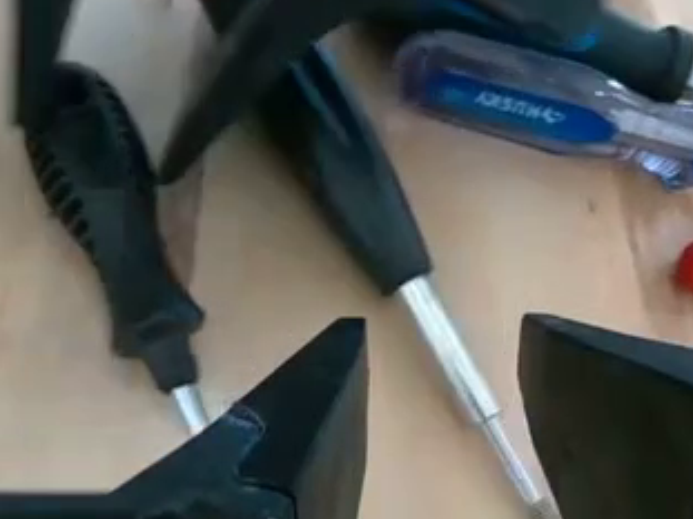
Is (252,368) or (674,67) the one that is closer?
(252,368)

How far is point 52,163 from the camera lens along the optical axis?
0.609ft

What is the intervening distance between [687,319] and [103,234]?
0.569 feet

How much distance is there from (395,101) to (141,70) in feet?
0.27

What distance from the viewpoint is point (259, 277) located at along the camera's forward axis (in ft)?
0.66

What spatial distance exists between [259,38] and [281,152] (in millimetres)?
54

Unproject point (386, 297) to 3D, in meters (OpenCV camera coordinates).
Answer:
(0.012, 0.011, 0.205)

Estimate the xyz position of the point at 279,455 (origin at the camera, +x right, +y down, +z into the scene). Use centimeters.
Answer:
(-0.6, 1.7, 6.5)

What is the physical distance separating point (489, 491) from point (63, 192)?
0.13m

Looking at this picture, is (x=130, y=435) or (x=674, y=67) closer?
(x=130, y=435)

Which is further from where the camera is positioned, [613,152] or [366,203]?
[613,152]

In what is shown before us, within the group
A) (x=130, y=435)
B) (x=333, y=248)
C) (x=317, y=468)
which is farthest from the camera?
(x=333, y=248)

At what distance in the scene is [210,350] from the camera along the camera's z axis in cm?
18.9

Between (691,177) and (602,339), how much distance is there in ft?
0.56

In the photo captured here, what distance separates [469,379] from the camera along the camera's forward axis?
18.9cm

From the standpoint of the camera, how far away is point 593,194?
238mm

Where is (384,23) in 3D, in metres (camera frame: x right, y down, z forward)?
(0.014, -0.084, 0.253)

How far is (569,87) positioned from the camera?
0.22 m

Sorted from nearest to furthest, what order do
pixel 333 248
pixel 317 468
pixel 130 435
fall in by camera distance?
1. pixel 317 468
2. pixel 130 435
3. pixel 333 248

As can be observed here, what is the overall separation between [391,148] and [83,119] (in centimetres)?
9.3

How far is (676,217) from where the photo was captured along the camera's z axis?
0.787 ft

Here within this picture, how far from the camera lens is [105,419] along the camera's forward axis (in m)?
0.18

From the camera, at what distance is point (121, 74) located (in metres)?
0.23
